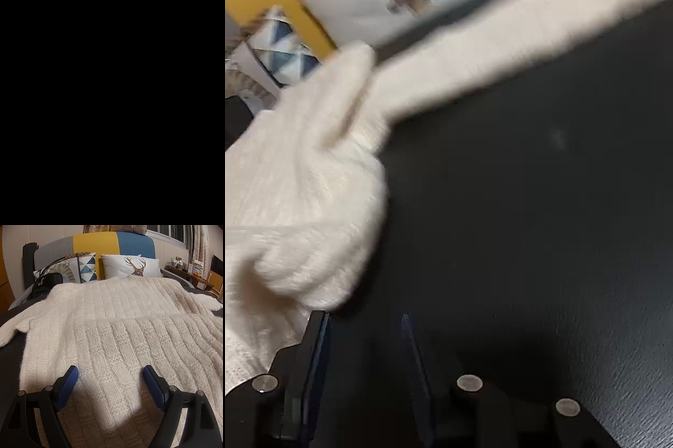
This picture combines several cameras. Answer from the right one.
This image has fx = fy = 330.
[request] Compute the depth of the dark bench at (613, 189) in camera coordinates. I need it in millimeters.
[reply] About 159 millimeters.
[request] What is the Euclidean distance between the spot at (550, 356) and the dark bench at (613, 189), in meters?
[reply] About 0.088 meters.
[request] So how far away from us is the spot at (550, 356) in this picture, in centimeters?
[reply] About 13.0 centimeters.
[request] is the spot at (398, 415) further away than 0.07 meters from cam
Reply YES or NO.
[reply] YES.
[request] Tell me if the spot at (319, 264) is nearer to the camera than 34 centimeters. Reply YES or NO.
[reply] YES.
